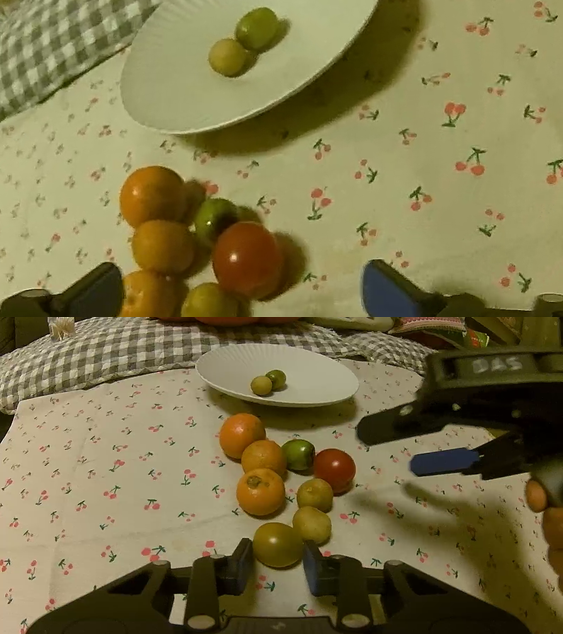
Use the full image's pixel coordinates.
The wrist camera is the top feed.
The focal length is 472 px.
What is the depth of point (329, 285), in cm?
20.8
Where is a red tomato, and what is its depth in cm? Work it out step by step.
Pixel: (248, 259)
Edge pixels: (214, 246), (285, 274)
Size in the image = √((285 − 214)² + (274 − 246)²) = 76 px
Physical size ≈ 3.6 cm
Distance = focal length × physical size ÷ size in the image = 472 × 3.6 ÷ 76 = 22.4 cm
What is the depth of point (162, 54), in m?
0.362
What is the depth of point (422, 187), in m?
0.210
